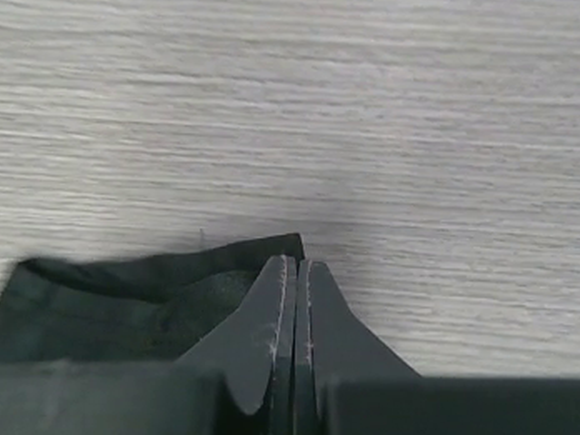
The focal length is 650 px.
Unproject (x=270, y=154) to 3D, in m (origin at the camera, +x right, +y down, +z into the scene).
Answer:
(-0.007, -0.023, 0.232)

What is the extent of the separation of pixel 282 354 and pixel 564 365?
0.502ft

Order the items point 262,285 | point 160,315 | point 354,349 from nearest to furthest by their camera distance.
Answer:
point 354,349 < point 262,285 < point 160,315

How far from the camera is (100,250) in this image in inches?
9.26

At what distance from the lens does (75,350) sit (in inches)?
9.54

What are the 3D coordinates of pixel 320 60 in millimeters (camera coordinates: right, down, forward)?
(11, -56, 233)

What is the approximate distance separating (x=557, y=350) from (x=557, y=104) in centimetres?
8.4

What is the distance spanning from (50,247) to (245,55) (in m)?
0.10

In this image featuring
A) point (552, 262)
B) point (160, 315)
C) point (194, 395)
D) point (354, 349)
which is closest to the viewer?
point (194, 395)

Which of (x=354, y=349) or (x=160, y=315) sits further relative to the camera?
(x=160, y=315)

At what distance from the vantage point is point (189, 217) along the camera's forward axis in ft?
0.76

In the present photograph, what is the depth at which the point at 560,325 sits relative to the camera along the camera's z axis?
0.699ft

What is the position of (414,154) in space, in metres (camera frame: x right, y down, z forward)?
(0.043, -0.022, 0.225)

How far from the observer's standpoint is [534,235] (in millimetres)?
217

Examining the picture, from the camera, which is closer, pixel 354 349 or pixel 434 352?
pixel 354 349

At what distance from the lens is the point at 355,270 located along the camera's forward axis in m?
0.22

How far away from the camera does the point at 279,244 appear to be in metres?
0.23

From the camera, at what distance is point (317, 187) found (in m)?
0.23

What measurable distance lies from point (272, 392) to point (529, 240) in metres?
0.16

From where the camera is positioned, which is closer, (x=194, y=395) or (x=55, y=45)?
(x=194, y=395)

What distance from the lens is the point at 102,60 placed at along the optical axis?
0.799 feet

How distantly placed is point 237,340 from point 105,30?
0.600 ft

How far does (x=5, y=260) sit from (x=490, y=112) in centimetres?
18.1
